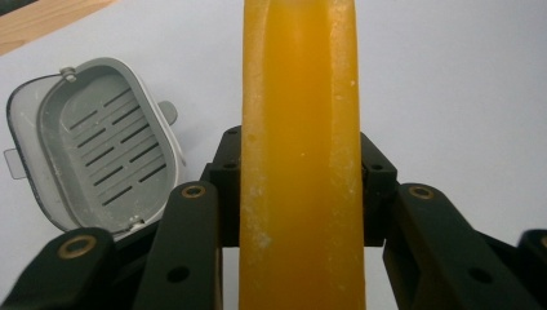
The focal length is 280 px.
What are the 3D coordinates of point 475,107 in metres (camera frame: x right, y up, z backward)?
(0.198, 0.045, -0.269)

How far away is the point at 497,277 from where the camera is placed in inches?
1.96

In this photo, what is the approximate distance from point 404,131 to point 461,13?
15.9 cm

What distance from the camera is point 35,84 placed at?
0.188m

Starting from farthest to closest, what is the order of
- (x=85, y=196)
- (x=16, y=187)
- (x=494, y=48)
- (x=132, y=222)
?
(x=494, y=48) → (x=16, y=187) → (x=85, y=196) → (x=132, y=222)

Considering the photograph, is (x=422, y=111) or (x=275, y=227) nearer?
(x=275, y=227)

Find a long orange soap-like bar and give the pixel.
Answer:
(299, 78)

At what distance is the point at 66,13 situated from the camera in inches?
10.52

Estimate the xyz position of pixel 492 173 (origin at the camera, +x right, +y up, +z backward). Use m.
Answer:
(0.201, -0.018, -0.253)

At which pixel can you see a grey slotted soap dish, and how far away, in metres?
(97, 149), 0.203 metres

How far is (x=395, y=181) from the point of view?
8.1cm

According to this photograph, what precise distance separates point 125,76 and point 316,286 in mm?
194

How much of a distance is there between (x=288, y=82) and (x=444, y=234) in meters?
0.052

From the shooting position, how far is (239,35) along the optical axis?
27.4 cm

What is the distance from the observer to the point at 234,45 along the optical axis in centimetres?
27.1

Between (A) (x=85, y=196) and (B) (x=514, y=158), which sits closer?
(A) (x=85, y=196)

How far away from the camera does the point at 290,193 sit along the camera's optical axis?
72 millimetres

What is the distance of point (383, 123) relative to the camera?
25.9 centimetres

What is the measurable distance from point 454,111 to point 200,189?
0.908ft
